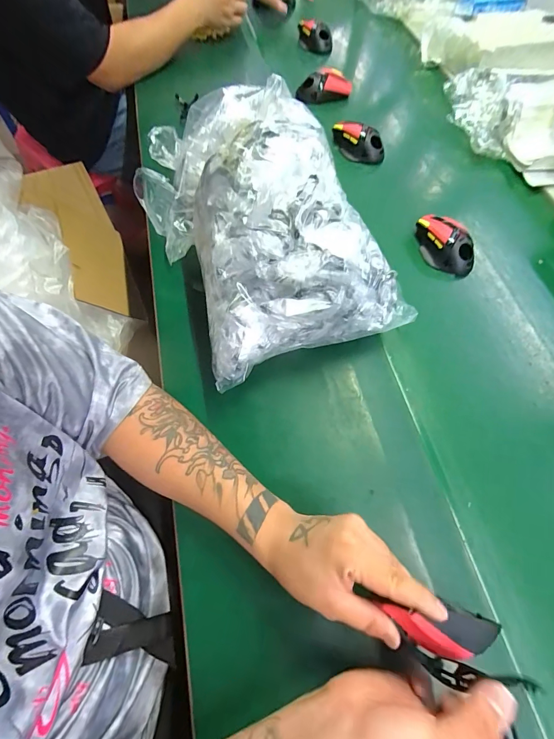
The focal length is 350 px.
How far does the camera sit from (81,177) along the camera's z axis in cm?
91.1

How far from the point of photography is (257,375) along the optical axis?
0.48 metres

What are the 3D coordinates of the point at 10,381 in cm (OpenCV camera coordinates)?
(-19.9, 0.9, 26.3)

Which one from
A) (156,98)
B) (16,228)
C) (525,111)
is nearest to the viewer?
(525,111)

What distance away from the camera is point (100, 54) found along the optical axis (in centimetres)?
71.0

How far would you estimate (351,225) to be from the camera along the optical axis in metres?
0.42

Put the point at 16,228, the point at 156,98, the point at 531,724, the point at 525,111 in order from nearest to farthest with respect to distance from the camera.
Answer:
the point at 531,724 → the point at 525,111 → the point at 16,228 → the point at 156,98

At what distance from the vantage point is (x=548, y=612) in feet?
1.17

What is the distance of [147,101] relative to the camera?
820 mm

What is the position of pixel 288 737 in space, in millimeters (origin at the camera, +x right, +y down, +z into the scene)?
(8, 255, 244)

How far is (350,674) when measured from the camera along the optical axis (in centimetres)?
27.6

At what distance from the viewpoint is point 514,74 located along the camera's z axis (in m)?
0.62

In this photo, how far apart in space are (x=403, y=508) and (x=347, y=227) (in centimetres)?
32.8

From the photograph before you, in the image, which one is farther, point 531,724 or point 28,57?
point 28,57

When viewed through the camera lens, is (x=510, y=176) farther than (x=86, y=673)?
Yes

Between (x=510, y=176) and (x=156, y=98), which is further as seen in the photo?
(x=156, y=98)

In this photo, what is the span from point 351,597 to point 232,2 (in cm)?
108.6

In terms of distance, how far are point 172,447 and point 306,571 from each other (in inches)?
6.84

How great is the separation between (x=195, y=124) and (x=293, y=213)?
0.35 m

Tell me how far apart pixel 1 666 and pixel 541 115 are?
0.98 m

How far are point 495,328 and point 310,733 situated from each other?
1.615ft

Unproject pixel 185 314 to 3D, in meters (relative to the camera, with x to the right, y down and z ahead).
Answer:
(-0.137, -0.083, 0.528)

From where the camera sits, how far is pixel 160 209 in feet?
1.85
